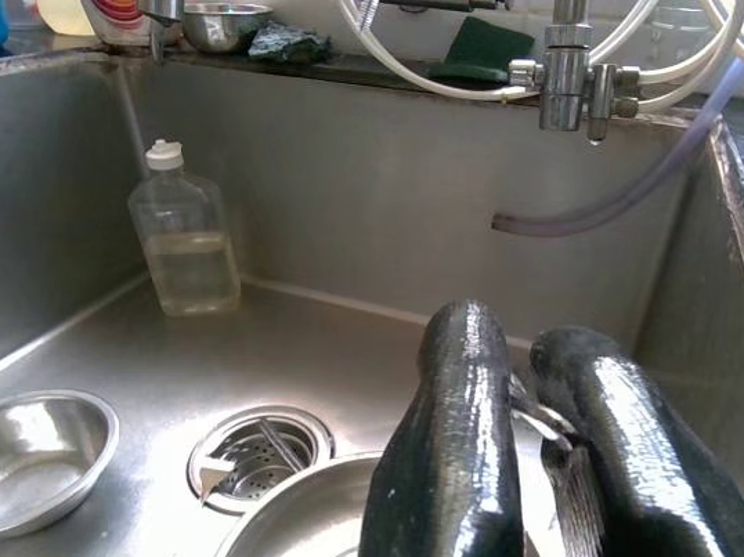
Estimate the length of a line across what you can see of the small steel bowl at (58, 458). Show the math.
Real span ~ 9.5 cm
Edges: (58, 390), (58, 520)
Span in pixels = 520 - 390 = 130 px
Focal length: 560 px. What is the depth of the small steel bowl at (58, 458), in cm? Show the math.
Depth = focal length * real span / span in pixels = 560 * 9.5 / 130 = 40.9 cm
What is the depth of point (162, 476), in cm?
40.7
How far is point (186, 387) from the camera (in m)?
0.482
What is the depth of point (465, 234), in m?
0.488
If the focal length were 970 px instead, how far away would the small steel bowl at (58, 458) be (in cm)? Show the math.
Depth = focal length * real span / span in pixels = 970 * 9.5 / 130 = 70.9 cm
